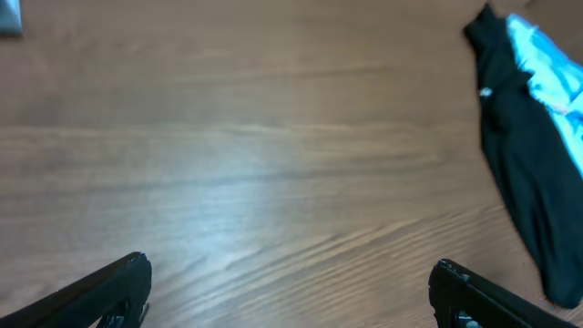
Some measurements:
Input: What is the direct line distance between the point at (114,87) and the point at (42,76) (centimetres)?
Output: 7.1 centimetres.
Input: Give the depth of the point at (114,87) relative to the camera. In centimetres, please.
Output: 35.4 centimetres.
Input: From the camera's point of view, is the point at (404,16) or the point at (231,156) farther away?
Output: The point at (404,16).
Input: What's the z-distance of the point at (90,27) from the camera (centimetres)?
Output: 36.7 centimetres.
Input: What's the camera's distance to the point at (42,76) (centimetres)?
Output: 32.9 centimetres.
